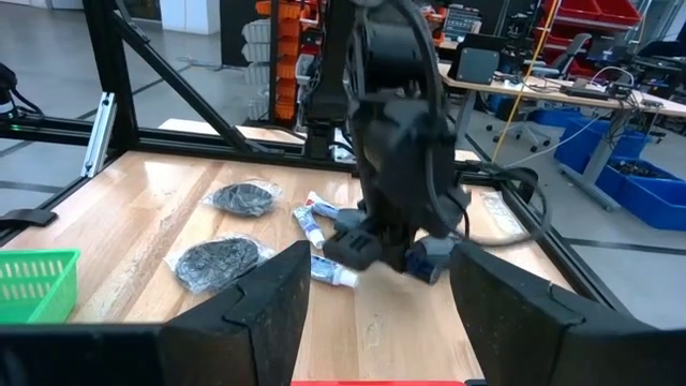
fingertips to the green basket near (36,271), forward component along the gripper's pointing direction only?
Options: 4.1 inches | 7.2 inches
7.2 inches
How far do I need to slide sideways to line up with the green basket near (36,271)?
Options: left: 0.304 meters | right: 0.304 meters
left: 0.304 meters
